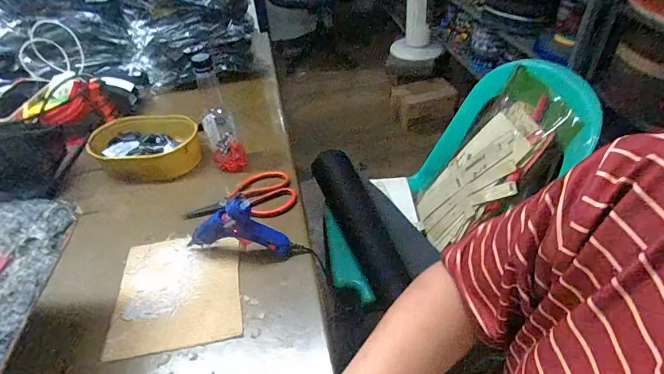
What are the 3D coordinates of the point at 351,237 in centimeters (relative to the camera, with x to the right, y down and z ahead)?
(4.3, 11.3, 87.6)

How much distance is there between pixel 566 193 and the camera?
26.0cm

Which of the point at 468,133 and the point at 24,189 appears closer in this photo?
the point at 24,189

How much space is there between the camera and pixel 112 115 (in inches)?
31.20

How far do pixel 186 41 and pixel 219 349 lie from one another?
664mm

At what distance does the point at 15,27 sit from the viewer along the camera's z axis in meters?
0.79

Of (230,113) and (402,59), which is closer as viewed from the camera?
(230,113)

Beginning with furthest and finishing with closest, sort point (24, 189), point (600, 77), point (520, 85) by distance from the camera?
point (600, 77), point (520, 85), point (24, 189)

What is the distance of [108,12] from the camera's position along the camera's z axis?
2.683 feet

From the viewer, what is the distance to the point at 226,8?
82.9 centimetres

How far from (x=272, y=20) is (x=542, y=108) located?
2.35 metres

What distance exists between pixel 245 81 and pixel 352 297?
1.868 feet

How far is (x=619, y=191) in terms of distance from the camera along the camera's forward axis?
232 millimetres

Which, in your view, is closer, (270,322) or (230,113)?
(270,322)

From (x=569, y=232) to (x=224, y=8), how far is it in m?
0.80

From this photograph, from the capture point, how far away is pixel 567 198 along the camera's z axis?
259 mm

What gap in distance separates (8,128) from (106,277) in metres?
0.32

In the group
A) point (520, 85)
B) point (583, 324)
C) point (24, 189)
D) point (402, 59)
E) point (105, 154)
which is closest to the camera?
point (583, 324)

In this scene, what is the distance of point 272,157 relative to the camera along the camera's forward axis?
743 millimetres

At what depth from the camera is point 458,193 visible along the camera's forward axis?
2.805 feet

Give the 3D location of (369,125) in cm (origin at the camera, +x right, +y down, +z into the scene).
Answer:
(18.1, -29.6, 187.3)

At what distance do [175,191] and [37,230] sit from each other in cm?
27.8

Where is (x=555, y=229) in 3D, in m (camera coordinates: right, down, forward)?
(0.151, 0.029, 0.264)
